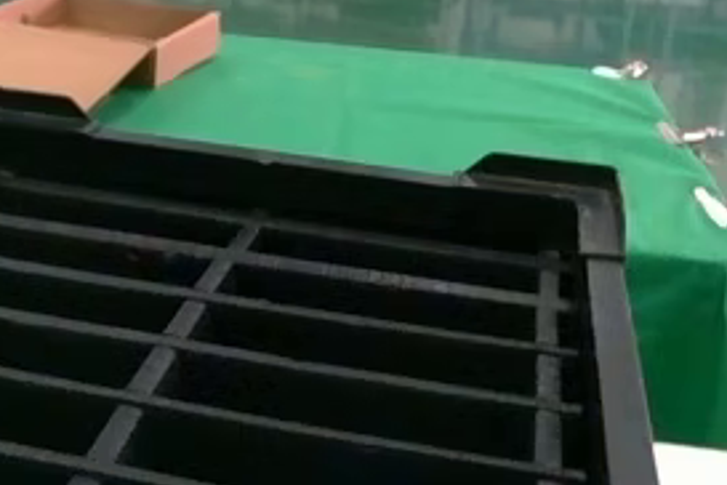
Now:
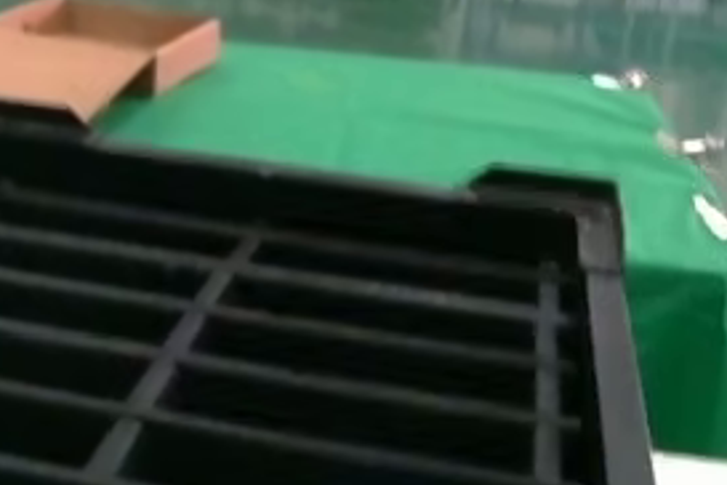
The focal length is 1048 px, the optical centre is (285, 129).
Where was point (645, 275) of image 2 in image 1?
[646, 265]
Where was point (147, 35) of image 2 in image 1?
[147, 28]
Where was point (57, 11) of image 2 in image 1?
[55, 4]
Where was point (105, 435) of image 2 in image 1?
[106, 422]
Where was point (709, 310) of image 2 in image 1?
[710, 299]
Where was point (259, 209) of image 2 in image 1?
[259, 198]
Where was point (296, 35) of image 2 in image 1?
[297, 28]
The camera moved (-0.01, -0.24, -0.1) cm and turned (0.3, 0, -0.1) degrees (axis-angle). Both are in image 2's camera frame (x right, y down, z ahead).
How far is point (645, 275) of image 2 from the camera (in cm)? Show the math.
Same point in image 1: (646, 265)
Lens distortion: small
With the camera's turn undone = (646, 265) rotated by (-0.3, 0, 0.1) degrees = (646, 271)
Parallax in y = 271 - 275 = -4 px, too small to triangulate
Depth ≈ 87.5 cm
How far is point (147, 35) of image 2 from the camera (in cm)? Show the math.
Same point in image 1: (147, 28)
Lens distortion: small
With the camera's turn undone = (147, 28) rotated by (-0.3, 0, 0.1) degrees = (147, 33)
Parallax in y = 33 - 35 = -2 px, too small to triangulate
Depth ≈ 140.8 cm
